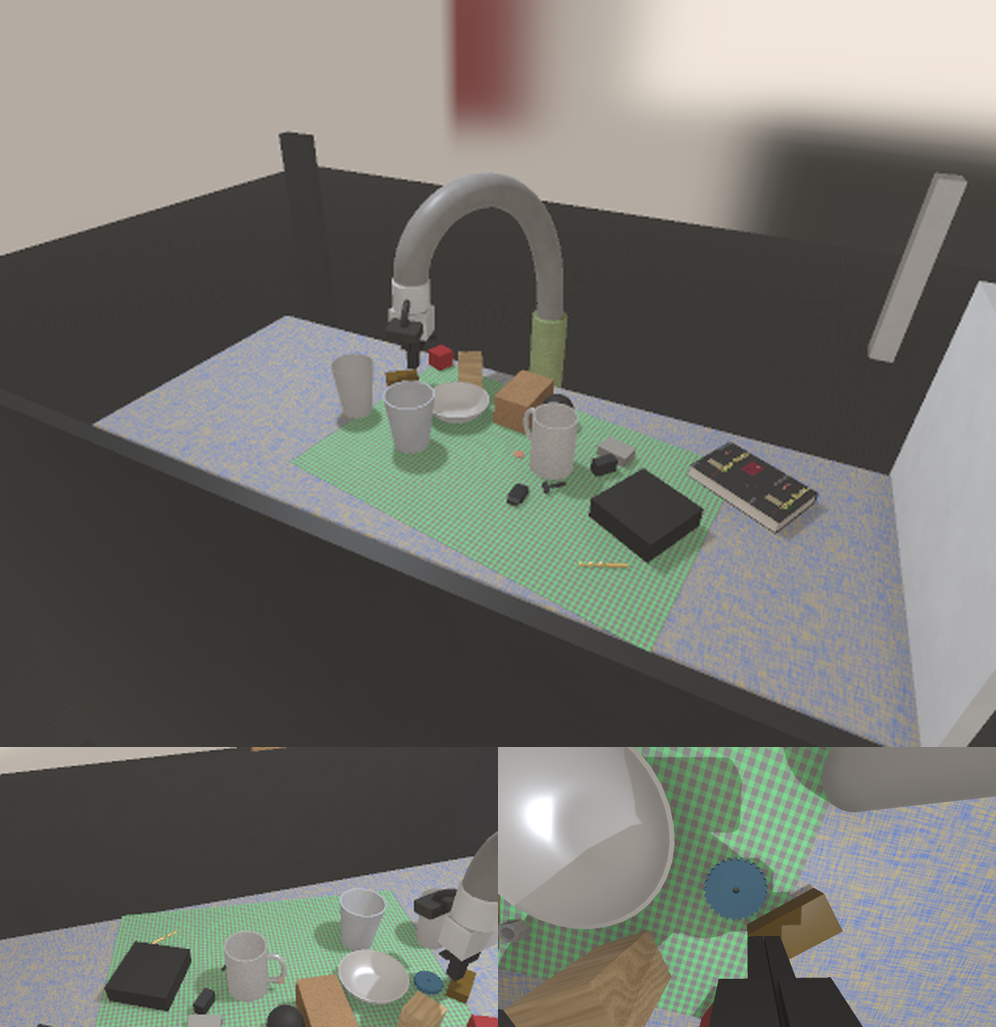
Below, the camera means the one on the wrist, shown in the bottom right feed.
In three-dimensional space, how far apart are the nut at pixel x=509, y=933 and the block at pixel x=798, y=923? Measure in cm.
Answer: approx. 24.2 cm
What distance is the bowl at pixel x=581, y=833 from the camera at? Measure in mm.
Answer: approx. 140 mm
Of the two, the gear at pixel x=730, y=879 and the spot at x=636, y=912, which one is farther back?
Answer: the gear at pixel x=730, y=879
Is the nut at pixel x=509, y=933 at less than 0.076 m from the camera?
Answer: no
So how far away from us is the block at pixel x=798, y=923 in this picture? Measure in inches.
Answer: approx. 5.6 in
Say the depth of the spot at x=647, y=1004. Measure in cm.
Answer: approx. 13.3 cm
